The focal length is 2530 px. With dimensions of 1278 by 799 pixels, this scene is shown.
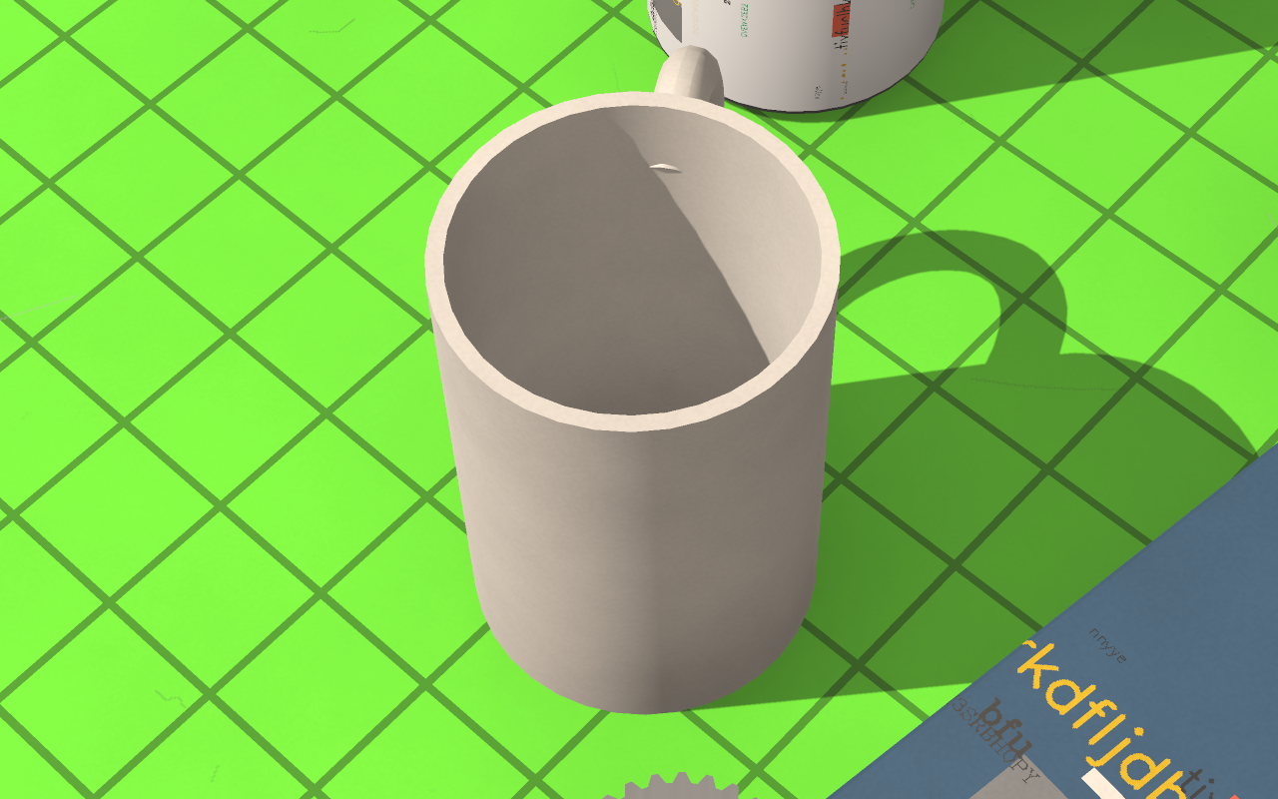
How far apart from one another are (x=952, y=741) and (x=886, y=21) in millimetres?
201

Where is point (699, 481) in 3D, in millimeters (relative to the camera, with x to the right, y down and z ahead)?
(10, 13, 406)

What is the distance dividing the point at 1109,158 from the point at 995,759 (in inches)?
8.12

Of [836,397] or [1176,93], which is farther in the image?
[1176,93]

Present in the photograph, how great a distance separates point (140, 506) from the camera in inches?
19.81

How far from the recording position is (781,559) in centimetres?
44.8

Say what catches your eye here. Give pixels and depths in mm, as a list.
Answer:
- mug (637, 317): 478 mm

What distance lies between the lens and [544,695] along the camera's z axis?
0.48m

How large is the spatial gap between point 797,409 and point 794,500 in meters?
0.03

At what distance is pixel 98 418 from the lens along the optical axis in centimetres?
51.4

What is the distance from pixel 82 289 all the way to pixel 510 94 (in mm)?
102

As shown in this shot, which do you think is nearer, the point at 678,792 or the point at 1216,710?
the point at 1216,710

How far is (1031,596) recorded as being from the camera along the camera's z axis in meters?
0.49

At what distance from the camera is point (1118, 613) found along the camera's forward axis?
1.264 ft

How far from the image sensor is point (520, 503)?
42.1 cm

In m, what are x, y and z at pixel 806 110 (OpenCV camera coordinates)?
(0.036, -0.062, 0.546)

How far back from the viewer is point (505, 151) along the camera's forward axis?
420 mm

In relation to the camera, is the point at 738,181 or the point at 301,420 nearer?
the point at 738,181
